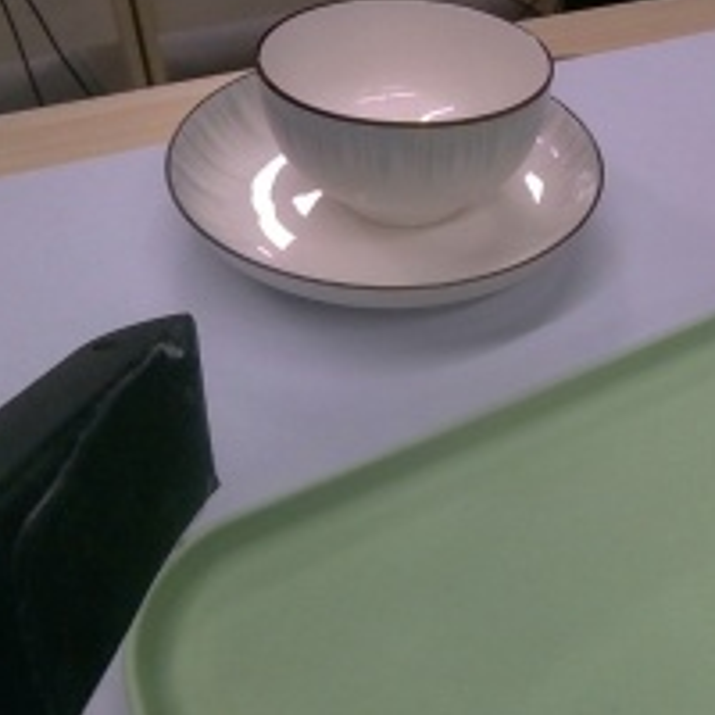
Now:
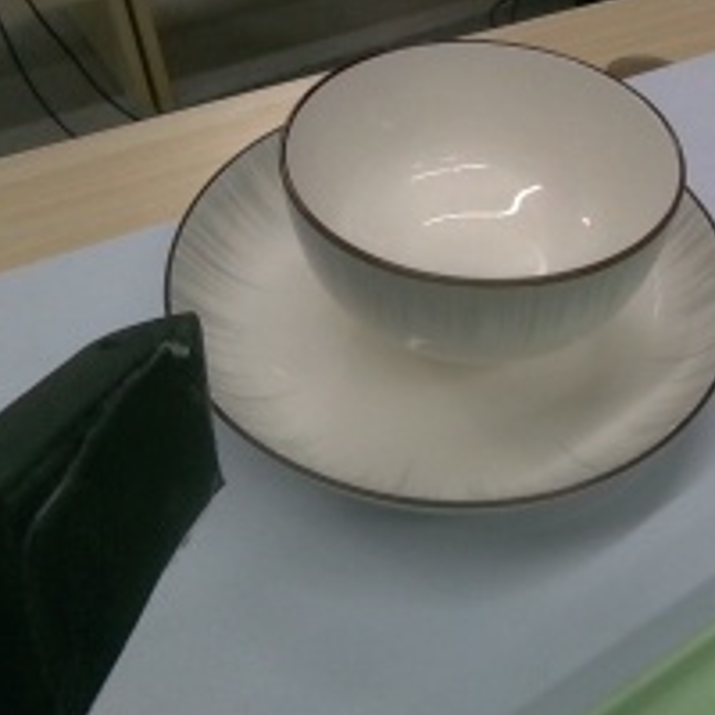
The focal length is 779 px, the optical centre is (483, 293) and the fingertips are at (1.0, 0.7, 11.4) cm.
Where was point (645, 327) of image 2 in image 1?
[535, 210]
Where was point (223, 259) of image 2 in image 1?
[212, 155]
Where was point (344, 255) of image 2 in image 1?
[294, 108]
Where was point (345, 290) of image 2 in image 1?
[297, 144]
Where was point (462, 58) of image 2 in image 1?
[403, 11]
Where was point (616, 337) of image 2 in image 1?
[513, 218]
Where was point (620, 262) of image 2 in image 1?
[495, 119]
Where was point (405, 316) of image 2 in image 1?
[339, 158]
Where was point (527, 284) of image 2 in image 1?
[424, 127]
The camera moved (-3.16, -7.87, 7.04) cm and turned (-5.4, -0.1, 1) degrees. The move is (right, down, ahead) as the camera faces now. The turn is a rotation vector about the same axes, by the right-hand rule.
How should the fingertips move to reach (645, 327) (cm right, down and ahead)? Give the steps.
Match in image 1: (535, 210)
Lens distortion: small
With the camera's turn undone = (535, 210) rotated by (5.4, 0.1, -1) degrees = (535, 134)
Parallax in y = 134 - 327 = -193 px
Pixels from centre = 134 - 293 = -159 px
Depth = (focal length · move down - pixels from centre · move ahead) / parallax = (779 · (-7.87) - (-159) · 7.04) / (-193) = (-6130.73 - (-1119.36)) / (-193) = -5011.37 / (-193) = 26.0 cm
Right of the camera = (x - centre x) · depth / focal length = (645 - 483) · 26.0 / 779 = 5.4 cm
Down from the camera = (y - centre y) · depth / focal length = (327 - 293) · 26.0 / 779 = 1.1 cm
From the fingertips = (right, down, depth) - fingertips = (5.4, 1.1, 26.0) - (1.0, 0.7, 11.4) = (4.4, 0.4, 14.6) cm
Between the fingers? no
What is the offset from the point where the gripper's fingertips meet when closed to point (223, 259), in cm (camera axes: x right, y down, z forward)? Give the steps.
Match in image 1: (212, 155)
Lens distortion: small
With the camera's turn undone = (212, 155) rotated by (5.4, 0.1, -1) degrees = (205, 83)
Parallax in y = 83 - 259 = -176 px
Pixels from centre = 83 - 293 = -210 px
Depth = (focal length · move down - pixels from centre · move ahead) / parallax = (779 · (-7.87) - (-210) · 7.04) / (-176) = (-6130.73 - (-1478.4)) / (-176) = -4652.33 / (-176) = 26.4 cm
Right of the camera = (x - centre x) · depth / focal length = (223 - 483) · 26.4 / 779 = -8.8 cm
Down from the camera = (y - centre y) · depth / focal length = (259 - 293) · 26.4 / 779 = -1.2 cm
From the fingertips = (right, down, depth) - fingertips = (-8.8, -1.2, 26.4) - (1.0, 0.7, 11.4) = (-9.8, -1.9, 15.0) cm
Between the fingers? no
